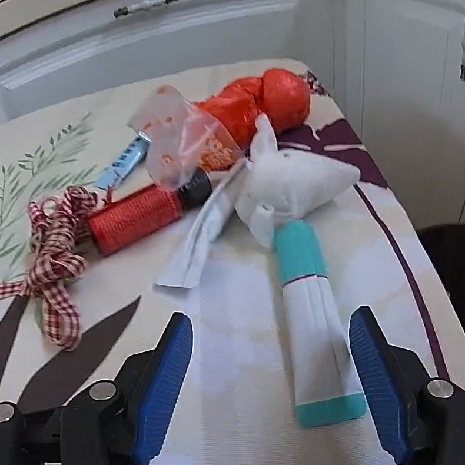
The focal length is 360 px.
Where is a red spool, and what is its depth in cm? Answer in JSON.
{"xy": [141, 220], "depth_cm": 17.4}
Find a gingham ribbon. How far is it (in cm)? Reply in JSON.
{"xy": [59, 258], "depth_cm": 15.1}
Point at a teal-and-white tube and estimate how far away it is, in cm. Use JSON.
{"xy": [312, 305], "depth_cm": 13.6}
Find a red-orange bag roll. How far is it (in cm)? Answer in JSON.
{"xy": [265, 102], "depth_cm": 22.7}
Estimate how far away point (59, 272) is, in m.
0.15
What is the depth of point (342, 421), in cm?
10.9
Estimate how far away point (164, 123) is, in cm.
16.5
